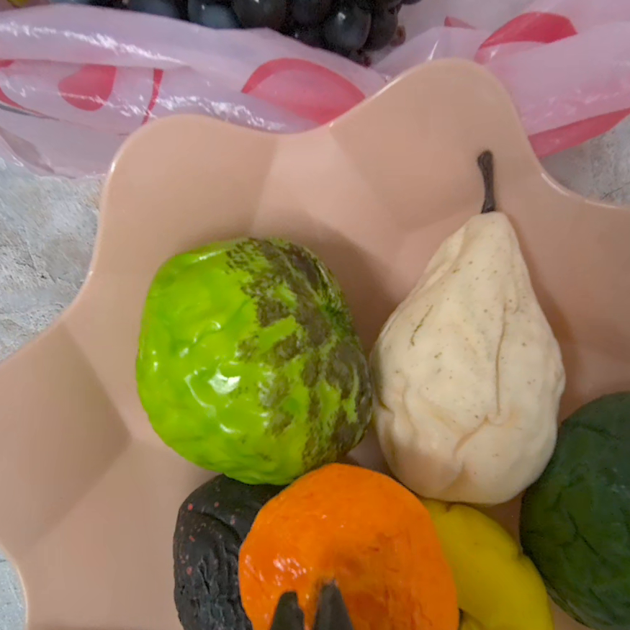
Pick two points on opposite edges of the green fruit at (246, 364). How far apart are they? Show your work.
True size ≈ 6.5 cm
Edges: (140, 399), (353, 329)
Apparent size = sqrt((353 - 140)^2 + (399 - 329)^2) = 224 px
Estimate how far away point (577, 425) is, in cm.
15.4
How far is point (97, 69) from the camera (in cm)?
16.0
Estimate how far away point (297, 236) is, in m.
0.180
